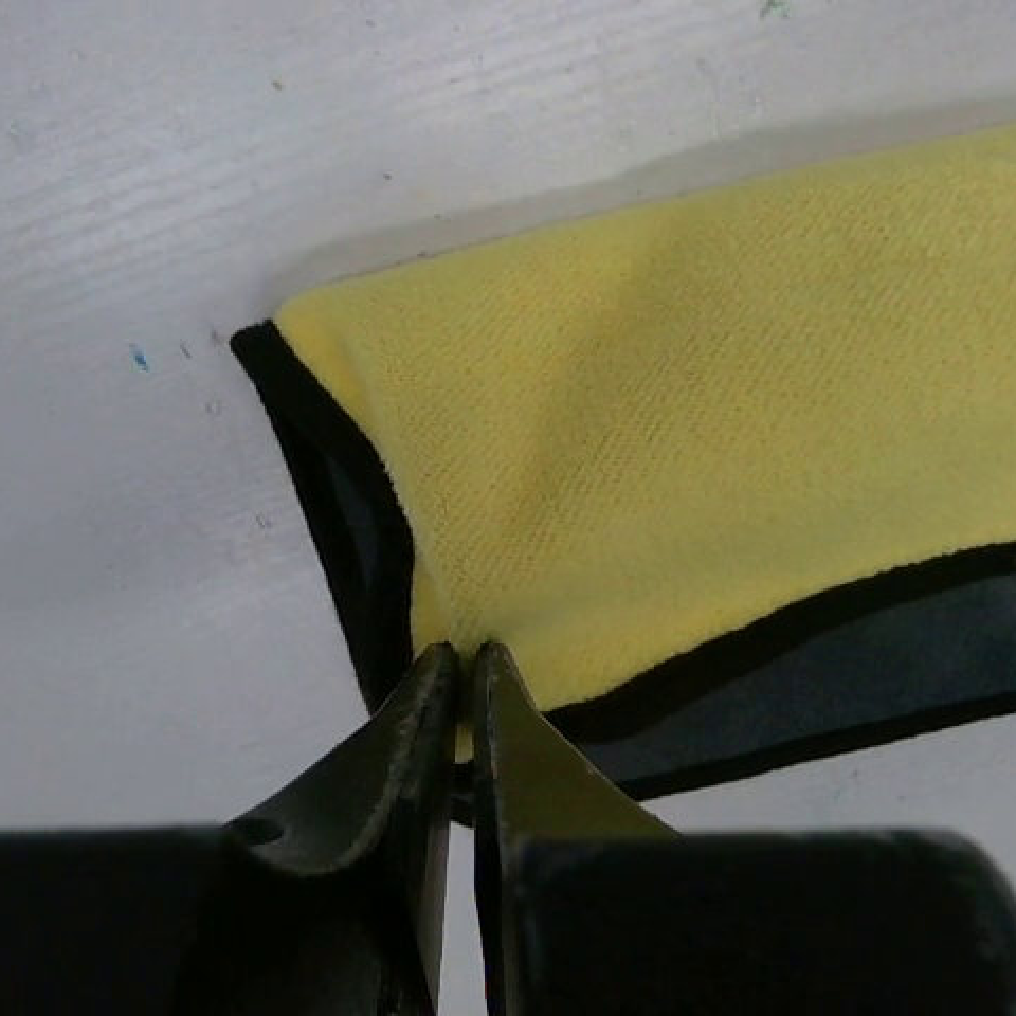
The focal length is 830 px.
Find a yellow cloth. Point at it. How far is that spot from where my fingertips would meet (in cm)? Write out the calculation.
Where the fingertips would meet: at (469, 651), depth ≈ 14.8 cm
Yellow cloth: at (663, 422), depth ≈ 16.5 cm
Forward = object depth - fingertip depth = 16.5 - 14.8 = 1.7 cm
Right of the fingertips ≈ 3.8 cm
Down from the fingertips ≈ -4.3 cm
Straight-line distance = √(forward² + right² + down²) = √(1.7² + 3.8² + (-4.3)²) = 6.0 cm
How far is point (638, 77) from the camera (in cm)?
17.7
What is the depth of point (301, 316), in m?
0.17
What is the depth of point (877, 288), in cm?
16.9
